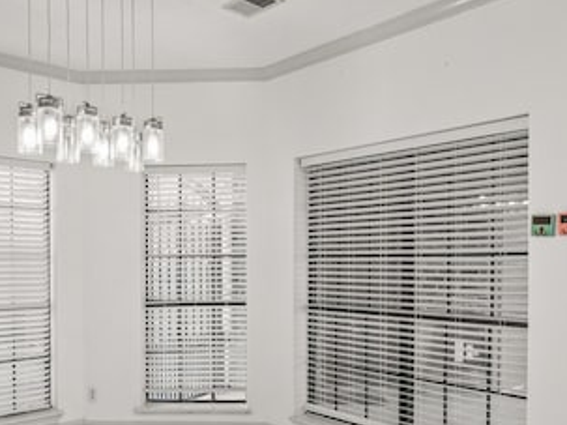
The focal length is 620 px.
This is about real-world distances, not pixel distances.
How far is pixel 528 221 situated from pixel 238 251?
2.13 m

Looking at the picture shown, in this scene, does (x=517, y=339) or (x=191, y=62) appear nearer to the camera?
(x=517, y=339)

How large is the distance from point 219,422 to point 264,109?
7.65 ft

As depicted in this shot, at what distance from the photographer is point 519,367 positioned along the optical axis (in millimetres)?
3267

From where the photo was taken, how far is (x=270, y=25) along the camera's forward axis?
12.9 feet

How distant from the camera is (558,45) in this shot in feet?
10.2

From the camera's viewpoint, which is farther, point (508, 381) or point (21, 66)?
point (21, 66)

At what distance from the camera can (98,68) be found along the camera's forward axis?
457 cm

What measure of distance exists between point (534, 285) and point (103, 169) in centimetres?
308

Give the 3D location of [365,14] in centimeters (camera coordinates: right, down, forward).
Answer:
(47, -114, 378)

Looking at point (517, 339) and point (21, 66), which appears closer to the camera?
point (517, 339)

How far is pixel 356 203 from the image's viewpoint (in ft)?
13.5

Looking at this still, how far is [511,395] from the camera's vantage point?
10.7ft

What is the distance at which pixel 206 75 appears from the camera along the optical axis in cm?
467

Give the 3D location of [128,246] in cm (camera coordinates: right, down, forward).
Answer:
(-117, 26, 463)

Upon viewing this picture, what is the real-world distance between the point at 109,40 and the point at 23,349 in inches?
87.2

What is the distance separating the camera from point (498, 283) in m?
3.36

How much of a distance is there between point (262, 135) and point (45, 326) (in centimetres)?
212

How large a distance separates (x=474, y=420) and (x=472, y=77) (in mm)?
1874

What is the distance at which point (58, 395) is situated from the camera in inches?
174

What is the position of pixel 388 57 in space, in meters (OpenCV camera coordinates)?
(0.62, -0.92, 3.88)
